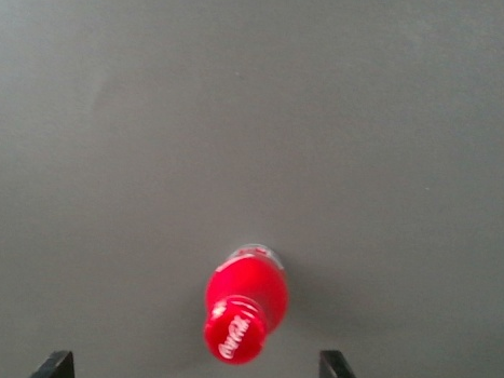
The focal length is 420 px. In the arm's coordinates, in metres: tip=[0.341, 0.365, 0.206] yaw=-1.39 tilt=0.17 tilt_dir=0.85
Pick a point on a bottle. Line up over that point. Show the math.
Bottle: pixel (244, 309)
Spot straight below the gripper: (203, 337)
Gap right in the image ≈ 0.018 m
Gap up in the image ≈ 0.012 m
Image right, in the arm's axes = (cos(yaw), sin(yaw)) = (cos(-1.39), sin(-1.39)) = (0.180, -0.984)
Image up, in the arm's axes = (-sin(yaw), cos(yaw)) = (0.984, 0.180)
Move = gap right × image right + gap up × image up = 0.018 × (0.180, -0.984) + 0.012 × (0.984, 0.180) = (0.015, -0.016) m
Goal = tip + move = (0.341, 0.365) + (0.015, -0.016) = (0.356, 0.349) m
Distance to move = √(0.015² + (-0.016)²) = 0.022 m
Already lined up (within 0.02 m)? 0.022 ≥ 0.02, so no
